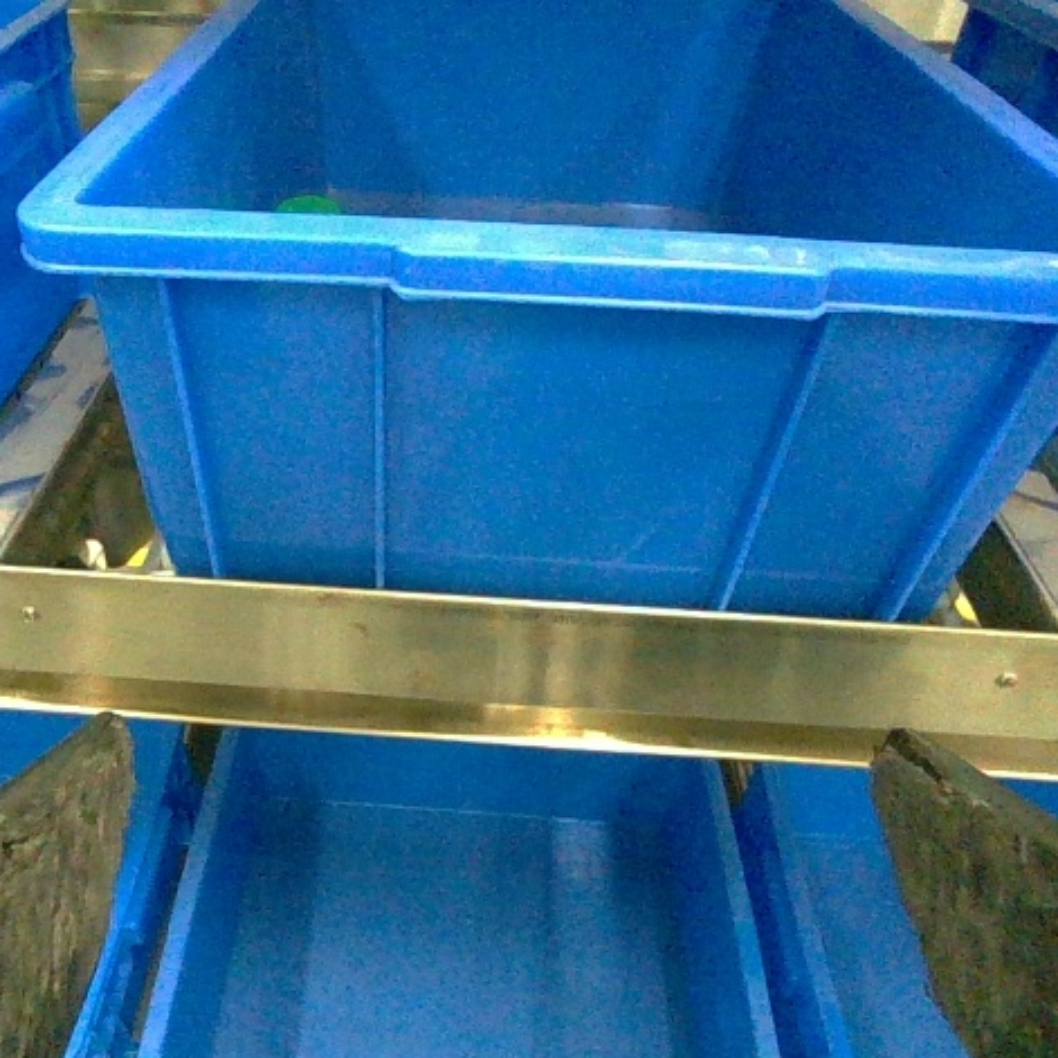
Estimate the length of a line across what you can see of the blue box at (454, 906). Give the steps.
Real span ~ 45.1 cm
Opposite edges: (176, 903), (748, 911)
Apparent span = sqrt((748 - 176)**2 + (911 - 903)**2) = 572 px
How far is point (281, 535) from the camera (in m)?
0.36
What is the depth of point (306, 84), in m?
0.61
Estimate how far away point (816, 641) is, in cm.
32.2
